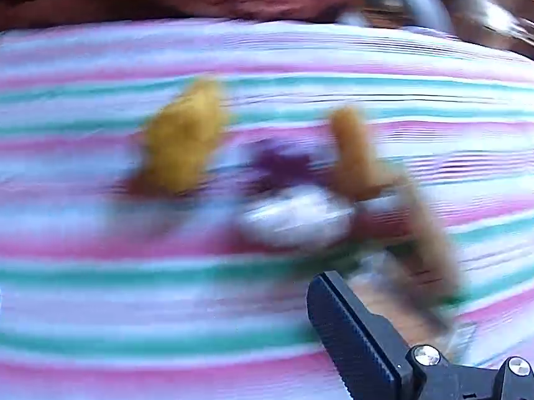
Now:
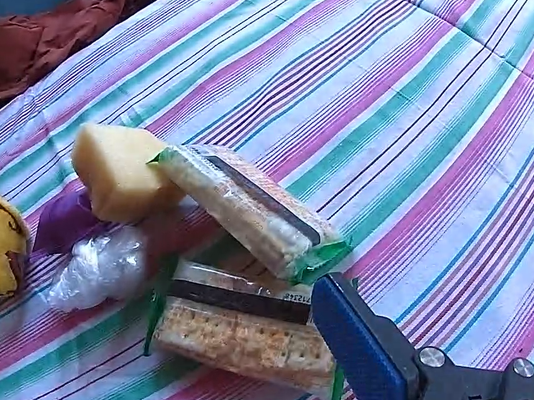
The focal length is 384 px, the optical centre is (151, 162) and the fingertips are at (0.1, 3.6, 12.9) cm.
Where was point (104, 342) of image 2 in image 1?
[272, 281]
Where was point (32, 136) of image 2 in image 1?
[237, 65]
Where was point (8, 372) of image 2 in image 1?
[148, 266]
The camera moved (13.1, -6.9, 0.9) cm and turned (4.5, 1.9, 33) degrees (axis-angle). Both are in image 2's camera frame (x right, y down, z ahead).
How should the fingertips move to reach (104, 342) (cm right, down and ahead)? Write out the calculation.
Same point in image 1: (272, 281)
Lens distortion: too large to triangulate
Estimated depth ≈ 21.3 cm
Right of the camera ≈ -2.8 cm
Down from the camera ≈ 10.9 cm
From the fingertips = (right, down, depth) − fingertips = (-2.8, 10.9, 21.3) − (0.1, 3.6, 12.9) = (-2.9, 7.3, 8.4) cm
Between the fingers? no
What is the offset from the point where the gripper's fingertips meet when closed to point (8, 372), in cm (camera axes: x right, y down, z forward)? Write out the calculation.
Same point in image 1: (148, 266)
Lens distortion: too large to triangulate
Estimated depth ≈ 22.3 cm
Right of the camera ≈ -9.9 cm
Down from the camera ≈ 14.6 cm
From the fingertips = (right, down, depth) − fingertips = (-9.9, 14.6, 22.3) − (0.1, 3.6, 12.9) = (-10.0, 11.0, 9.4) cm
Between the fingers? no
